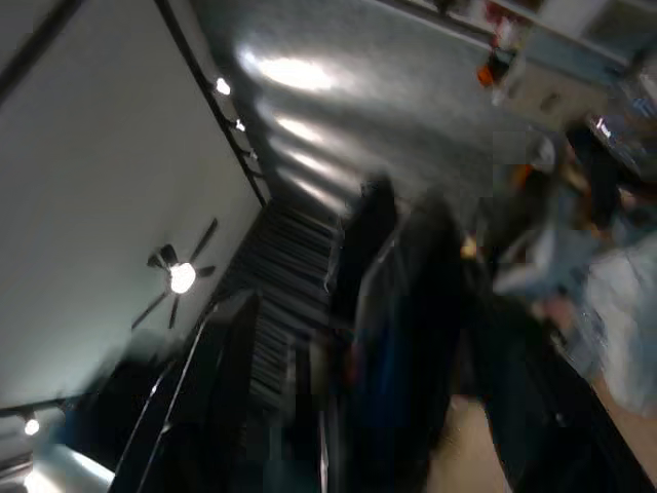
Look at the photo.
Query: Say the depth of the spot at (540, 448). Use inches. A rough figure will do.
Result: 3 in.
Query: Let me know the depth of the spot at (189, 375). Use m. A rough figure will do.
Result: 0.07 m.
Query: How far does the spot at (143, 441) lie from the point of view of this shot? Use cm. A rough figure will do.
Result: 6 cm.
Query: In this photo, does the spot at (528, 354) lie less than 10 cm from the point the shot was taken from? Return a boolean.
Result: True
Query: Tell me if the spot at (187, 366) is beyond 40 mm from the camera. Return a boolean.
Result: True
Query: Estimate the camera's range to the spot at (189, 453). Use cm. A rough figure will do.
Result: 6 cm.
